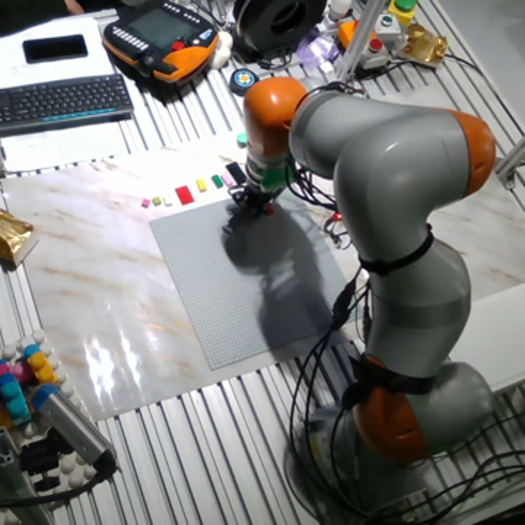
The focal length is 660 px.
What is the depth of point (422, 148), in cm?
82.0
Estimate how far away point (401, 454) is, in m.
0.953
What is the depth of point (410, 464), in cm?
96.2
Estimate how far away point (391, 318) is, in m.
0.925
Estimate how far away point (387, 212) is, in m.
0.835
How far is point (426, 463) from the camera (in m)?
0.962
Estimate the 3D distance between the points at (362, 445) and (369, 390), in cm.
8.7
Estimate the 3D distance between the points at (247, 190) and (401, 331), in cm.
62.2
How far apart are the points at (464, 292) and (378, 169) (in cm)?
22.6
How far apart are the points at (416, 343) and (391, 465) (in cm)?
19.4
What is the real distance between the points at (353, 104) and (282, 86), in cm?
20.4
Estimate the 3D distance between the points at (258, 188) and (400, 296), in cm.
57.1
